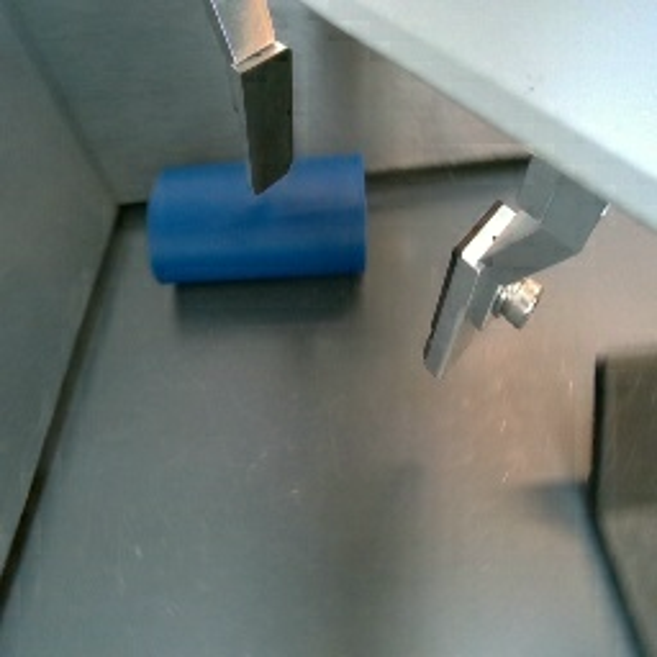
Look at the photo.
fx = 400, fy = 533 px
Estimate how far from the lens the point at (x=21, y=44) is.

213 millimetres

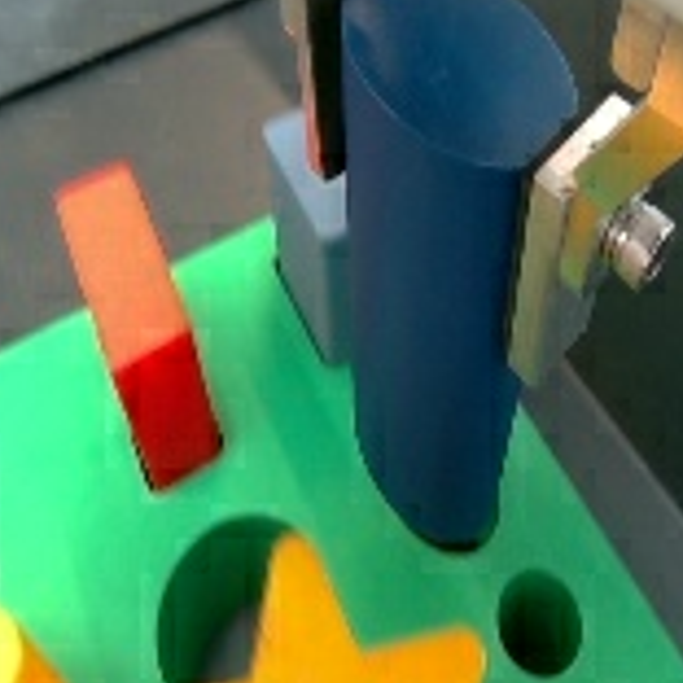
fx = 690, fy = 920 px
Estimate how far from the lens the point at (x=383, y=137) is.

121 millimetres

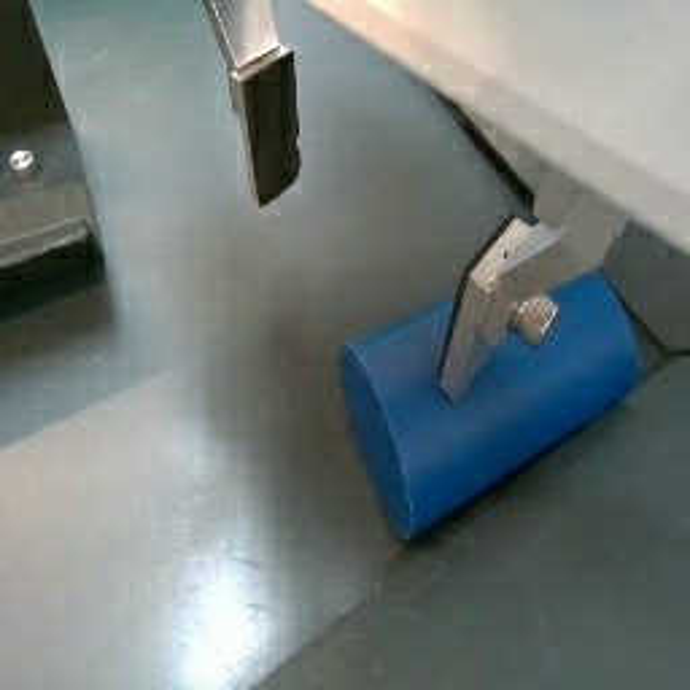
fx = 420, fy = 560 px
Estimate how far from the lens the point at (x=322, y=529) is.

143 millimetres

